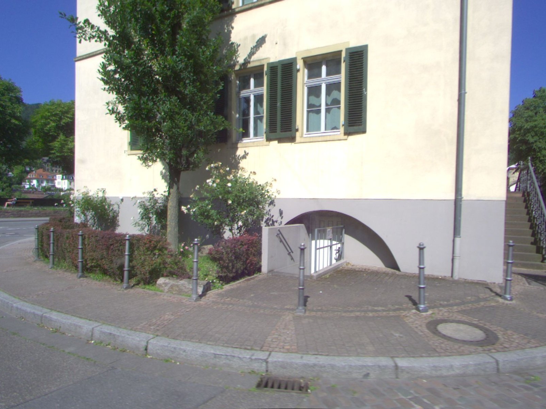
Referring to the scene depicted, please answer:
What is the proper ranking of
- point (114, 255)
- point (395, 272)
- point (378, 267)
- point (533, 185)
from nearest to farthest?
point (114, 255) → point (395, 272) → point (378, 267) → point (533, 185)

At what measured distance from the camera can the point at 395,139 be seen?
7.03m

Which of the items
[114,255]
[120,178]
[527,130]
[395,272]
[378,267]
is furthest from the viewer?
[527,130]

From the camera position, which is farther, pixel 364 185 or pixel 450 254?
pixel 364 185

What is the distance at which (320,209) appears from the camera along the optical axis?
7878 mm

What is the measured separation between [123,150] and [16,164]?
3110 centimetres

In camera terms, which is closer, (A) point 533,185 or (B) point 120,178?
(A) point 533,185

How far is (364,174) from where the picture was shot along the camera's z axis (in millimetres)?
7352

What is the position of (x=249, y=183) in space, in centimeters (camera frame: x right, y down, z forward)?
(-53, -45, 777)

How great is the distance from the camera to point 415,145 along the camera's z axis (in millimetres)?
6835

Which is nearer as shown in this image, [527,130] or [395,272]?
[395,272]

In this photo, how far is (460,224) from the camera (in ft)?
20.7

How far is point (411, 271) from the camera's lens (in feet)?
22.4

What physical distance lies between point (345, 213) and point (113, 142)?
847 cm

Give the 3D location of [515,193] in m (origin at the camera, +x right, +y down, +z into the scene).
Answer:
(7.66, -0.33, 10.25)

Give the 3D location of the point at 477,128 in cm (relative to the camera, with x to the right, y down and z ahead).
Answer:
(393, -141, 628)

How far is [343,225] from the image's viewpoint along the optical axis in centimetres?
800

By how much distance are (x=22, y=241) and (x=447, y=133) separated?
16556 millimetres

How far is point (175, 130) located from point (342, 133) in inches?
147

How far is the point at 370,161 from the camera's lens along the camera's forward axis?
7.30 meters

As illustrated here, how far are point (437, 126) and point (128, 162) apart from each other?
9.32m

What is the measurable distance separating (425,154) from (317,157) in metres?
2.36

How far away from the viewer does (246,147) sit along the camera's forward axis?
8.88 metres
